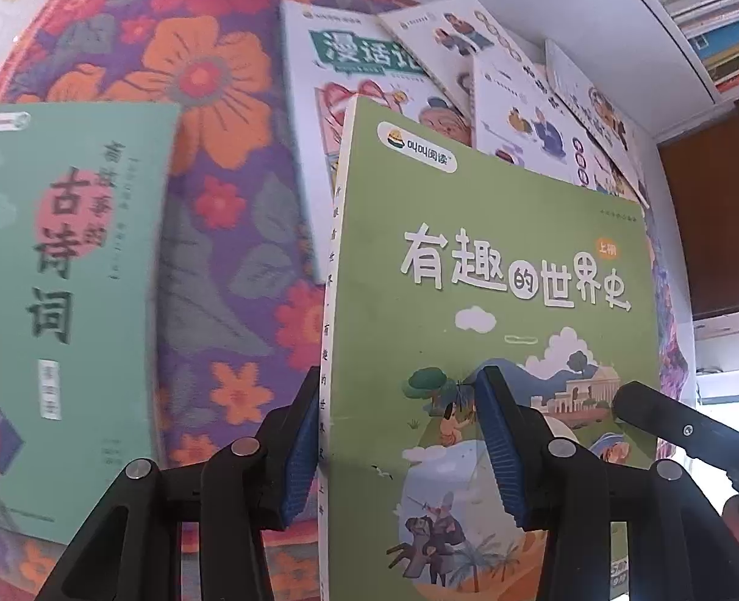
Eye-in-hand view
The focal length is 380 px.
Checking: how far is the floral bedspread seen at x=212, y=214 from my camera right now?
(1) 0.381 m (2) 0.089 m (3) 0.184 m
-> 3
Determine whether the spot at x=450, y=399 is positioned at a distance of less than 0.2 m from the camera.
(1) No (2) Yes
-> 2
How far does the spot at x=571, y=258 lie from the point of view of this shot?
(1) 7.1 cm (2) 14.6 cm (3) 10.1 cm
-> 2
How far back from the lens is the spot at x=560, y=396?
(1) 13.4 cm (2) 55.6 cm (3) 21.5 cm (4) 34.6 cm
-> 1
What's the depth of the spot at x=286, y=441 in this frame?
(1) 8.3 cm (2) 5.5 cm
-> 1
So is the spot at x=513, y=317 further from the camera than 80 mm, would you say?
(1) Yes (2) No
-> 1
